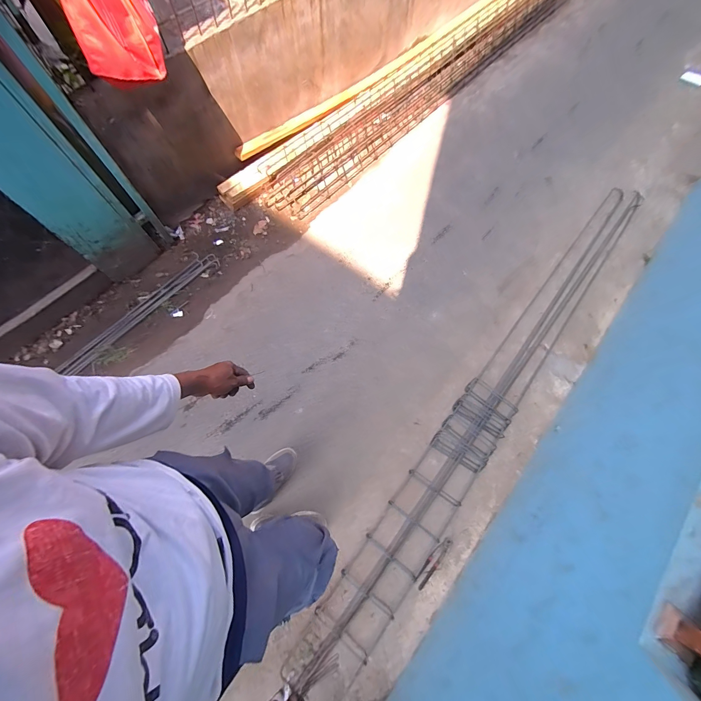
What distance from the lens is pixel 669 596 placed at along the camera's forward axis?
643 millimetres

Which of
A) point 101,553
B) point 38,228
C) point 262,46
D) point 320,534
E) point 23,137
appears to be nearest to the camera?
point 101,553

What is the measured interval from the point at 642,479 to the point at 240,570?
1.05m

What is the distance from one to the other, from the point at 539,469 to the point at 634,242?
1417 mm

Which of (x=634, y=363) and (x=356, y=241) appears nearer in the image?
(x=634, y=363)

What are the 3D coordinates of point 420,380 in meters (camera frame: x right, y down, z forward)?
(0.328, 0.141, 1.483)

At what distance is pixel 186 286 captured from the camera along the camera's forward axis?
1.62 m

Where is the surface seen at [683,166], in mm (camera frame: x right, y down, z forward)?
(1960, -1080, 1865)

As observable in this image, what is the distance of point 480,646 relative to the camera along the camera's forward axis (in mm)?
931

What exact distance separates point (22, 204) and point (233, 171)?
895mm

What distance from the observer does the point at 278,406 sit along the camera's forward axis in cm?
143.0

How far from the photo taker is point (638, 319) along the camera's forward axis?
1.46 m

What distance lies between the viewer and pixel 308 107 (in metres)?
1.81

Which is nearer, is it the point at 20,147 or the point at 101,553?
the point at 101,553

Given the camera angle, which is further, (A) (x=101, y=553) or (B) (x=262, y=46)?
(B) (x=262, y=46)

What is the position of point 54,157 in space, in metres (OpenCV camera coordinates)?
(-0.981, -0.639, 1.049)

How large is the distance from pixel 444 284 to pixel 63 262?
1716 mm

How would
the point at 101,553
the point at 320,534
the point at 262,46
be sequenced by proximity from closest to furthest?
the point at 101,553
the point at 320,534
the point at 262,46

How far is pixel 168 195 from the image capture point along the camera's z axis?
1.53m

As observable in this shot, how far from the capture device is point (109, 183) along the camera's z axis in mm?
1254

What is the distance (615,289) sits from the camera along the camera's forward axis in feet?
5.54

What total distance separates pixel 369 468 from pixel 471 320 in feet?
2.80

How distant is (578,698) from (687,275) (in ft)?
5.24
